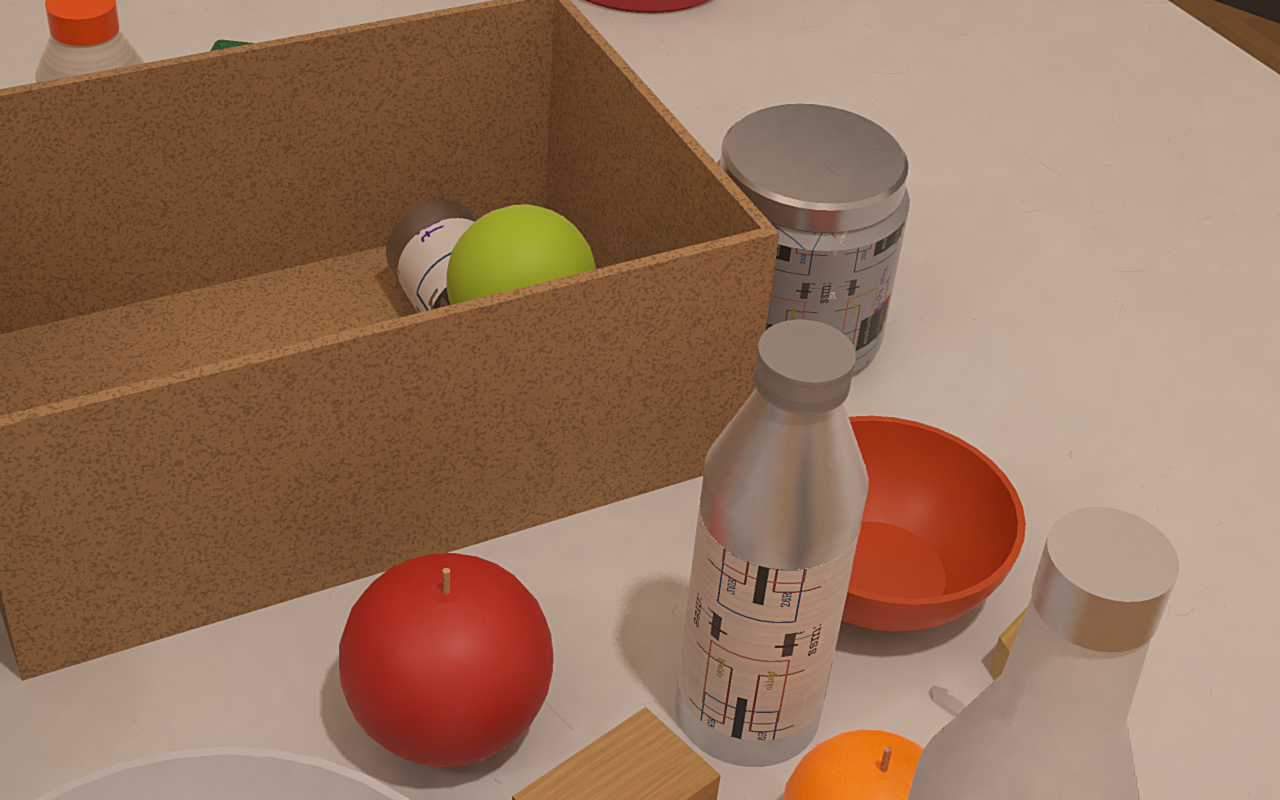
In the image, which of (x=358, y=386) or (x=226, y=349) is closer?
(x=358, y=386)

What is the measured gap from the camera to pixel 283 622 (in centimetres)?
68.5

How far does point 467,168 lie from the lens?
2.804 ft

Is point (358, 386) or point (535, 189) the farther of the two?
point (535, 189)

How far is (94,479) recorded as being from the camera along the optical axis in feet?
2.01

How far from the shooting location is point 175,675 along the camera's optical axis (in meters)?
0.66

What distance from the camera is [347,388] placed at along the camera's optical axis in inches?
25.17

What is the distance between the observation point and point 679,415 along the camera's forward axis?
73.0cm

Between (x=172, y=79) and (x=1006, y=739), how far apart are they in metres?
0.47

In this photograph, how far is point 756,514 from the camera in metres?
0.57

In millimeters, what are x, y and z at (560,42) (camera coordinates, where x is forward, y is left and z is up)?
(823, 36, 162)

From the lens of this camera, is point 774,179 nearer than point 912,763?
No

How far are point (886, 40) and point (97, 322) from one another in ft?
1.58

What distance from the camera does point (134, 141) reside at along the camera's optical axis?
765 mm

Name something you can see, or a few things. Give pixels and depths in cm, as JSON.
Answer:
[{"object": "jar", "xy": [826, 213], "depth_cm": 74.6}, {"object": "bottle", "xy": [773, 553], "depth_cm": 57.8}]

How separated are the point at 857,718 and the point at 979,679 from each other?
0.173ft

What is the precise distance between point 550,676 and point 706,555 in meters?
0.08

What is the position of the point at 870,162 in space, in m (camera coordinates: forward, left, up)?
(0.770, -0.098, 0.101)
